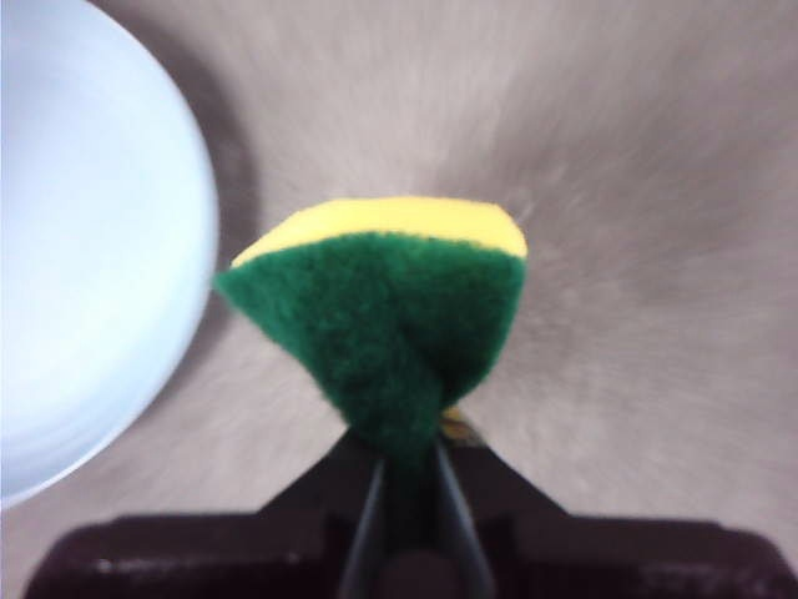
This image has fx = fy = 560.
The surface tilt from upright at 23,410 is 85 degrees.
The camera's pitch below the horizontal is 86 degrees.
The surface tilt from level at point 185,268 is 35 degrees.
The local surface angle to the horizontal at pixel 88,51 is 41 degrees.
